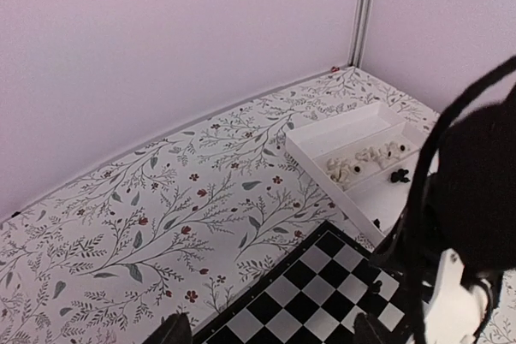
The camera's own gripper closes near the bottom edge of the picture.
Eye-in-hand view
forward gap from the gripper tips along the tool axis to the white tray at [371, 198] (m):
0.345
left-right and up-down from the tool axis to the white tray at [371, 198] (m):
right 0.164, down 0.137
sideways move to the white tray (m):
right 0.164
